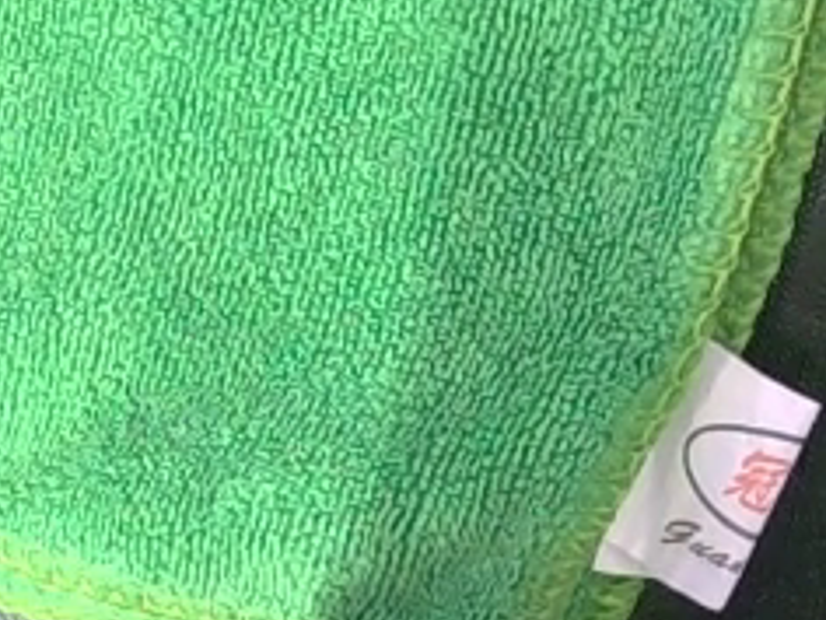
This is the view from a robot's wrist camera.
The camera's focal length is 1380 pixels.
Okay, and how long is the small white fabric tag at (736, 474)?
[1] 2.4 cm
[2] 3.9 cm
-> 1
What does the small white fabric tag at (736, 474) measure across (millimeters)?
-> 14 mm
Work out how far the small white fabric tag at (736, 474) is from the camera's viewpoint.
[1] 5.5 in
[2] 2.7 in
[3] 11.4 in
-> 1
